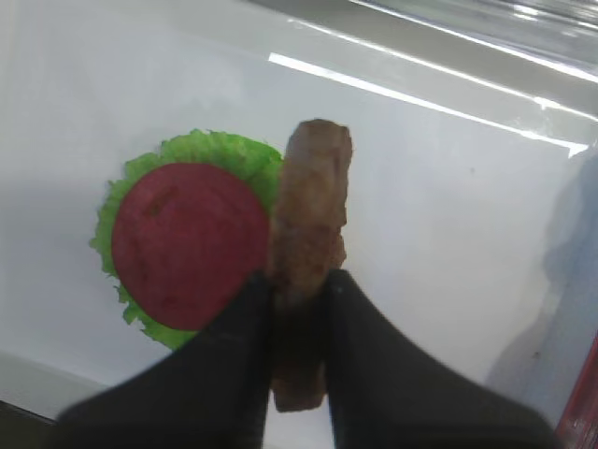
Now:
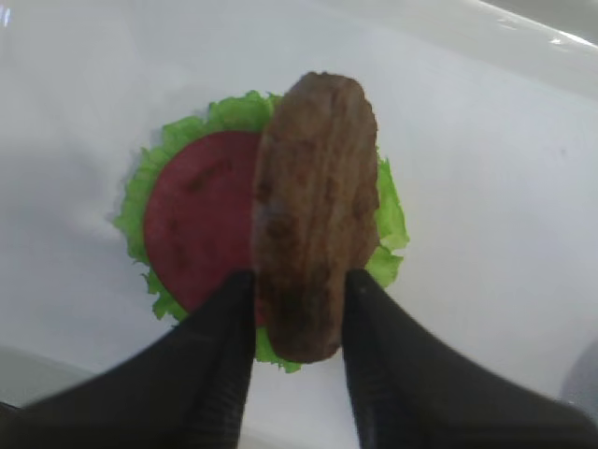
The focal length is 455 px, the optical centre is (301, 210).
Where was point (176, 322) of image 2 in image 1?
[143, 326]
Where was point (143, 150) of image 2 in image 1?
[109, 182]
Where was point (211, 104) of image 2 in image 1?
[163, 142]
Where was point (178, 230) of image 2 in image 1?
[140, 247]
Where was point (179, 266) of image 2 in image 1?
[142, 278]
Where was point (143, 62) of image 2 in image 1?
[111, 108]
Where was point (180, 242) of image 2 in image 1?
[142, 258]
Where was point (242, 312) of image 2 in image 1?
on the gripper
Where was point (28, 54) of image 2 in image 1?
[16, 106]
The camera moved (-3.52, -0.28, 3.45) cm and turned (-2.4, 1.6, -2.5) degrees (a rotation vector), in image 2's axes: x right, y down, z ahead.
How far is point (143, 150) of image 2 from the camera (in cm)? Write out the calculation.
Same point in image 1: (109, 182)
Lens distortion: small
Corrected for the turn = (109, 182) rotated by (2.4, -1.6, 2.5) degrees = (95, 154)
Disparity in x = 95 - 143 = -48 px
Pixels from centre = 95 - 301 = -206 px
Depth = (focal length * move right - pixels from centre * move ahead) / disparity = (455 * (-3.52) - (-206) * 3.45) / (-48) = (-1601.6 - (-710.7)) / (-48) = -890.9 / (-48) = 18.6 cm
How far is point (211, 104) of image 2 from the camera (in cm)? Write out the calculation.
Same point in image 1: (163, 142)
Lens distortion: small
Corrected for the turn = (163, 142) rotated by (2.4, -1.6, 2.5) degrees = (151, 115)
Disparity in x = 151 - 211 = -60 px
Pixels from centre = 151 - 301 = -150 px
Depth = (focal length * move right - pixels from centre * move ahead) / disparity = (455 * (-3.52) - (-150) * 3.45) / (-60) = (-1601.6 - (-517.5)) / (-60) = -1084.1 / (-60) = 18.1 cm
